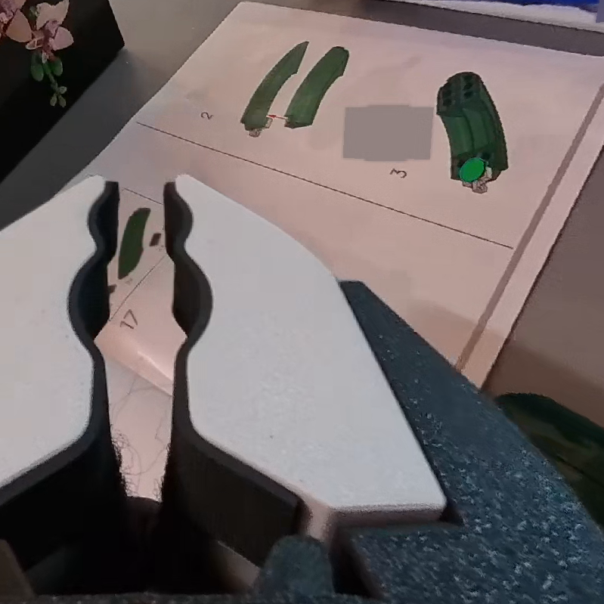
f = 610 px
What's the distance from my viewpoint to the spot at (63, 421) in cm?
7.1 cm

Tell me the distance between the spot at (168, 560) and the spot at (45, 4). Use cm.
22.6 cm

How far away from the viewer does the spot at (184, 483) sit in cm?
7.9 cm

Give me the depth of the spot at (45, 4). Use cm.
23.8 cm

How much farther than the spot at (433, 386) is the spot at (80, 190) from the camera in cm?
2.5 cm

Depth reading at the spot at (478, 562) in cm?
6.9 cm

Kindly provide the distance between the spot at (184, 483) and the spot at (478, 562). Use cm.
3.2 cm

Find the real distance, not the image one, between the spot at (433, 386) and the spot at (63, 421). Use cm.
4.7 cm

